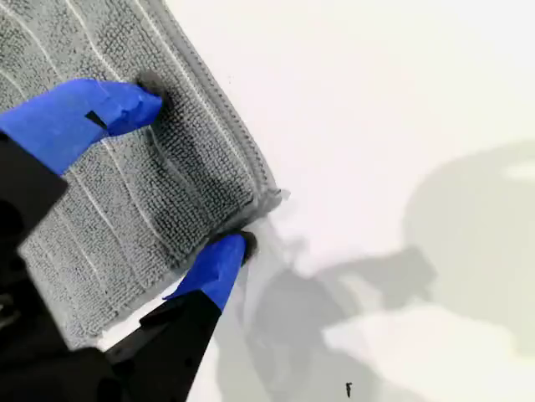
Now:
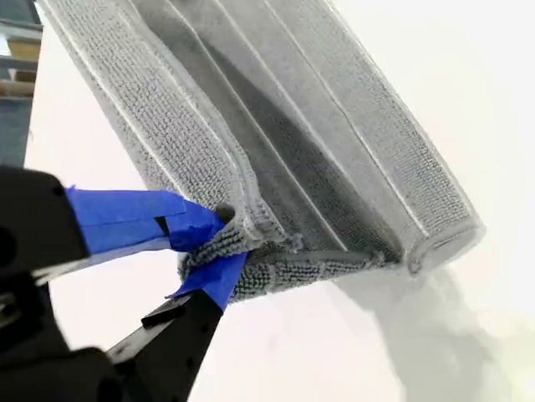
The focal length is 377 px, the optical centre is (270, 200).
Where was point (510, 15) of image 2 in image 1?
out of view
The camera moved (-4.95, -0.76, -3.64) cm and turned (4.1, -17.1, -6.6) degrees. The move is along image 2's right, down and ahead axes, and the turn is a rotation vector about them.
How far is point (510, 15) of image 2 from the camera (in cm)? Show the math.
In image 1: out of view, so can't triangulate
Depth by eye ~ 14.8 cm
